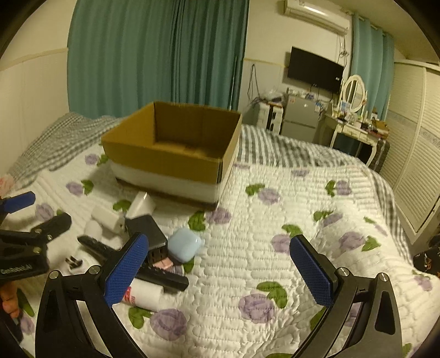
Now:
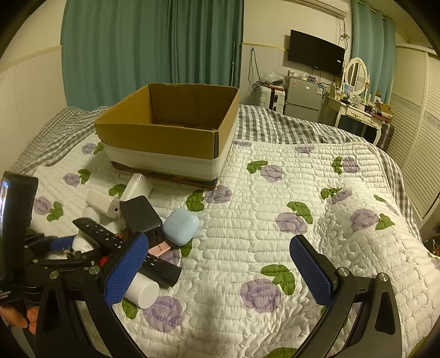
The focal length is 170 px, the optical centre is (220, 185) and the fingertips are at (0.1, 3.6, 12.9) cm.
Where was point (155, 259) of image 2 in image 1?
[159, 270]
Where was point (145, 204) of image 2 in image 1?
[151, 223]
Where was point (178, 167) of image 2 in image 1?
[181, 189]
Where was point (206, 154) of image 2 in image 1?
[210, 179]
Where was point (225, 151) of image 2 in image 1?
[226, 175]
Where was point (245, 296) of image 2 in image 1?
[243, 308]
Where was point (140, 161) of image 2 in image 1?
[145, 180]
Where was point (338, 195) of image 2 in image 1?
[329, 217]
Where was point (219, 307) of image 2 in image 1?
[219, 318]
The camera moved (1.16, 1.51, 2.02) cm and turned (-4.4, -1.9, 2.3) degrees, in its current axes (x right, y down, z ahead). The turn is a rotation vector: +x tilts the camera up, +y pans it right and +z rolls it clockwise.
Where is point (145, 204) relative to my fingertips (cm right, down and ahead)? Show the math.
In image 1: (151, 223)
Lens distortion: small
Corrected for the turn = (151, 223) rotated by (4.4, 1.9, -2.3) degrees = (160, 212)
Disparity in x = 160 − 145 = 15 px
Pixels from centre = 160 − 220 = -60 px
Depth = (focal length × move right − pixels from centre × move ahead) / disparity = (170 × 1.16 − (-60) × 2.02) / 15 = (197.2 − (-121.2)) / 15 = 318.4 / 15 = 21.2 cm
Right of the camera ≈ -10.0 cm
Down from the camera ≈ 2.6 cm
From the fingertips = (right, down, depth) − fingertips = (-10.0, 2.6, 21.2) − (0.1, 3.6, 12.9) = (-10.1, -1.0, 8.3) cm
Between the fingers? no
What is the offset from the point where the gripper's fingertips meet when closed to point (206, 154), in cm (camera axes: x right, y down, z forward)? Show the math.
In image 1: (210, 179)
Lens distortion: too large to triangulate
Estimated depth ≈ 21.9 cm
Right of the camera = (x − centre x) × depth / focal length = (206 − 220) × 21.9 / 170 = -1.8 cm
Down from the camera = (y − centre y) × depth / focal length = (154 − 185) × 21.9 / 170 = -4.0 cm
From the fingertips = (right, down, depth) − fingertips = (-1.8, -4.0, 21.9) − (0.1, 3.6, 12.9) = (-1.9, -7.6, 9.0) cm
Between the fingers? no
